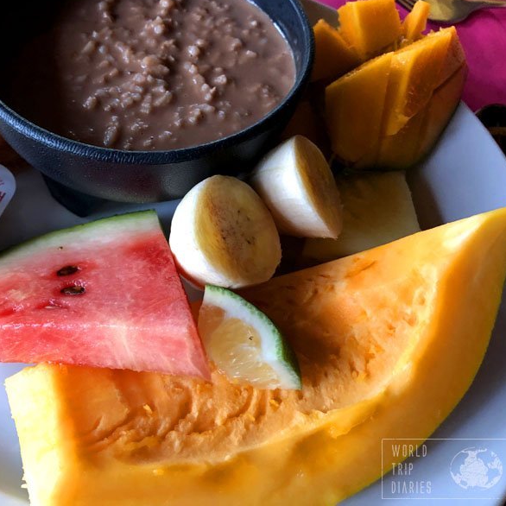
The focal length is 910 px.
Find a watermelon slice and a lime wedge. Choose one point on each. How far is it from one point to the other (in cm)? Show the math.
Watermelon slice: at (69, 304), depth ≈ 27.6 cm
Lime wedge: at (245, 342), depth ≈ 26.4 cm
Difference in the image plane ≈ 5.4 cm
Depth difference = 27.6 - 26.4 = 1.2 cm
Straight-line distance = sqrt(difference in the image plane^2 + depth difference^2) = sqrt(5.4^2 + 1.2^2) = 5.5 cm
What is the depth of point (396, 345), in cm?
26.4
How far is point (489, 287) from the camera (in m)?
0.265
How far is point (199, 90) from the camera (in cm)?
28.9
